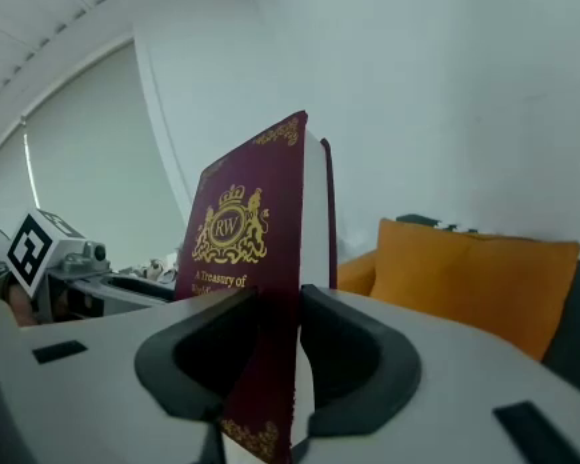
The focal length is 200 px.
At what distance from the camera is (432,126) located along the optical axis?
1.388 ft

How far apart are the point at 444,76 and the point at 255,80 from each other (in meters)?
1.12

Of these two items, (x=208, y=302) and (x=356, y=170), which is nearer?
(x=208, y=302)

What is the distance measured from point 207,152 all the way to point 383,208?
1.05 m

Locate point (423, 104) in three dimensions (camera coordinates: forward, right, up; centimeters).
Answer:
(41.2, 36.2, 31.8)

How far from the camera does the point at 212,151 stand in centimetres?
113.0

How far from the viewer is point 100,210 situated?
1295 mm

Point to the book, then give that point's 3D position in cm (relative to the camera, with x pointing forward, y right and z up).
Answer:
[250, 247], at (12.7, -2.5, -1.0)

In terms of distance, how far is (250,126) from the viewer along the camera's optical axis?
111.7cm

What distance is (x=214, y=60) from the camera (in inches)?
37.51

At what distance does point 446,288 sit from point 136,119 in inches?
75.93

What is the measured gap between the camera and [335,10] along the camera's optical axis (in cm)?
45.4

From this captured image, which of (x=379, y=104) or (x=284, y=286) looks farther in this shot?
(x=379, y=104)

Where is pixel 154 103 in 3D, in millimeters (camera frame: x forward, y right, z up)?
(978, -900, 808)

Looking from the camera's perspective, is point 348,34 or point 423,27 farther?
point 348,34

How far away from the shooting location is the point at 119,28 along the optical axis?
2.437 ft

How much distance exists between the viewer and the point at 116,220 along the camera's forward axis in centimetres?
133.9

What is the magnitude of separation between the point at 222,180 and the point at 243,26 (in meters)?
1.55
